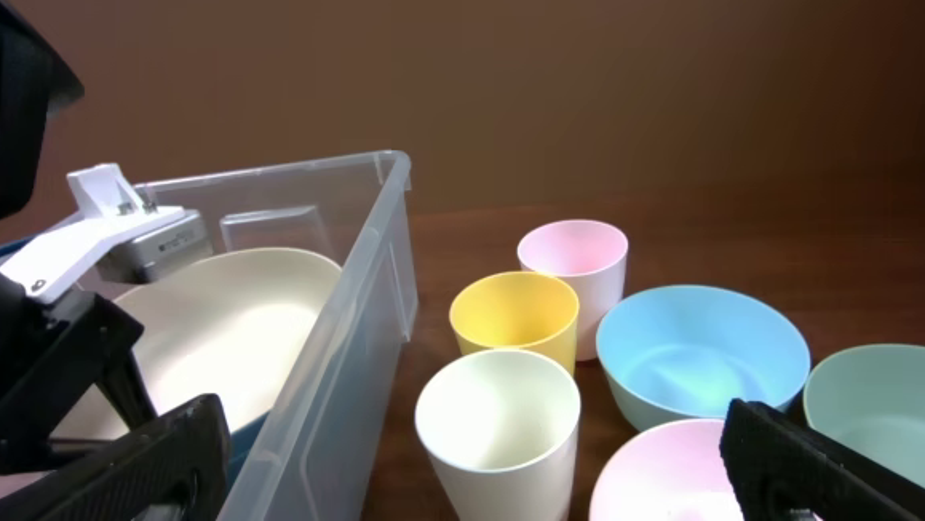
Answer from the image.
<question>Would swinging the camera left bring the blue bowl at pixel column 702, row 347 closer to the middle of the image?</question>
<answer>No.</answer>
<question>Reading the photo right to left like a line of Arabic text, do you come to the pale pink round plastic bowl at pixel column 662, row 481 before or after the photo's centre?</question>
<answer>Before.</answer>
